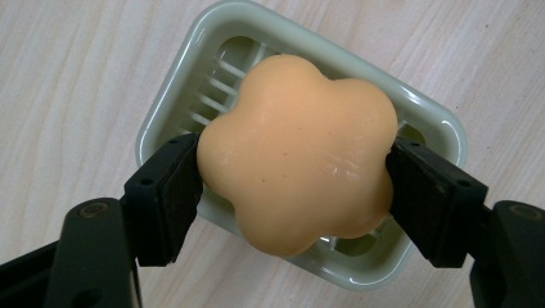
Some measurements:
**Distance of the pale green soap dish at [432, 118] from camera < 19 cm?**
yes

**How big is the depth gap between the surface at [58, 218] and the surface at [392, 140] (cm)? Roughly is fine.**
by 7 cm

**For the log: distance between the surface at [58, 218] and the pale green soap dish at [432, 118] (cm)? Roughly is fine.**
Best guess: 19 cm.

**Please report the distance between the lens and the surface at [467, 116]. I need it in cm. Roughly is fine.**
14 cm.

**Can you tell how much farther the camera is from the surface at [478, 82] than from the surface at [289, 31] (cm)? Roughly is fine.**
Just about 3 cm.

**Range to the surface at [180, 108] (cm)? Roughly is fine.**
About 12 cm from the camera.

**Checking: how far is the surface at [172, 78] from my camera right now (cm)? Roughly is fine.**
The surface at [172, 78] sits about 11 cm away.

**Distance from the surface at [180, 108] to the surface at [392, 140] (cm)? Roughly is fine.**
8 cm or so.

